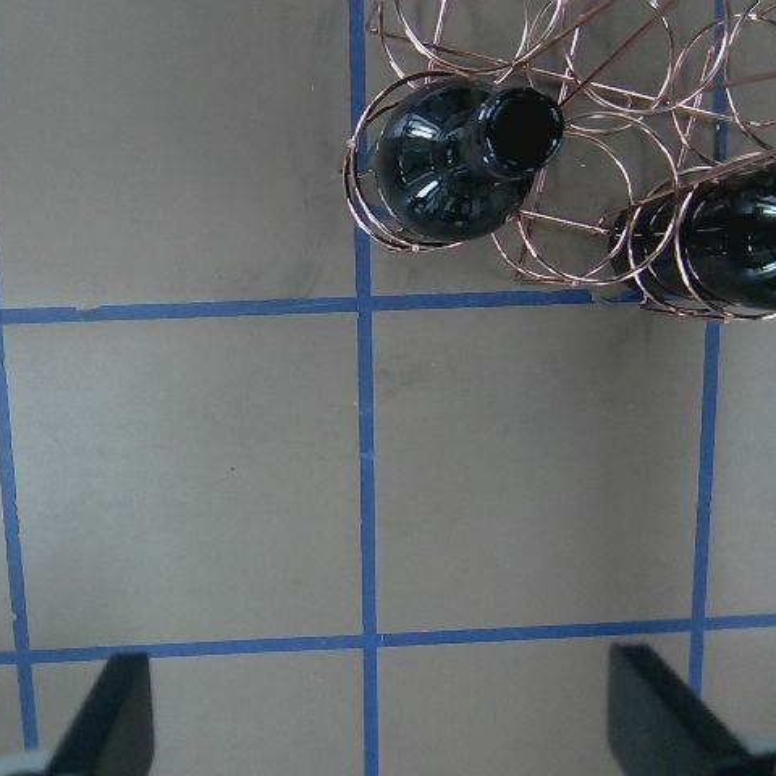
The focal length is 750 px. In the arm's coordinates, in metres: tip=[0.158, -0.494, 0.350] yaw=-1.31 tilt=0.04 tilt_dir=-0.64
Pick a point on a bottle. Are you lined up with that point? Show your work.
Bottle: pixel (442, 186)
Going straight down, the gripper lands at: (320, 430)
Gap right in the picture ≈ 0.049 m
Gap up in the picture ≈ 0.129 m
Picture right, in the arm's axes = (cos(yaw), sin(yaw)) = (cos(-1.31), sin(-1.31)) = (0.258, -0.966)
Picture up, in the arm's axes = (-sin(yaw), cos(yaw)) = (0.966, 0.258)
Move = gap right · picture right + gap up · picture up = 0.049 · (0.258, -0.966) + 0.129 · (0.966, 0.258) = (0.137, -0.014) m
Goal = tip + move = (0.158, -0.494) + (0.137, -0.014) = (0.295, -0.508) m
Distance to move = √(0.137² + (-0.014)²) = 0.138 m
Lined up (within 0.02 m)? 0.138 ≥ 0.02, so no
